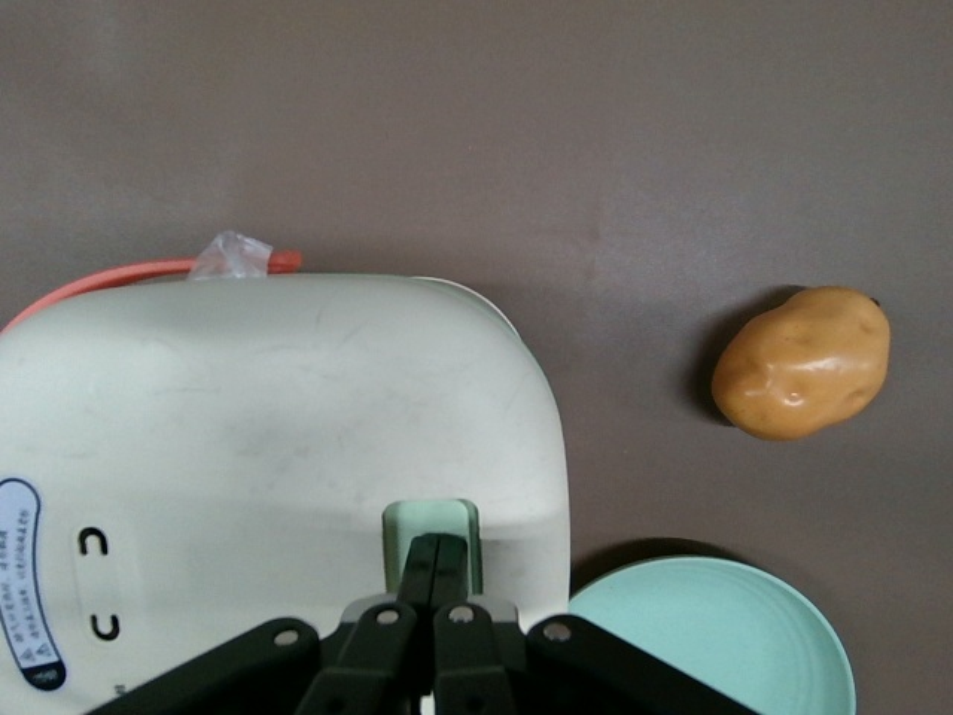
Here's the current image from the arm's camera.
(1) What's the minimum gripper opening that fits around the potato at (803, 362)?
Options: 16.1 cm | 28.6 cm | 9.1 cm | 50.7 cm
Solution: 9.1 cm
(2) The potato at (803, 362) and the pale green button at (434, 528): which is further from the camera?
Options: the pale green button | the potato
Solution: the potato
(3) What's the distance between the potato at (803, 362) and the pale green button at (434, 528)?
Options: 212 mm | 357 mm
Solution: 212 mm
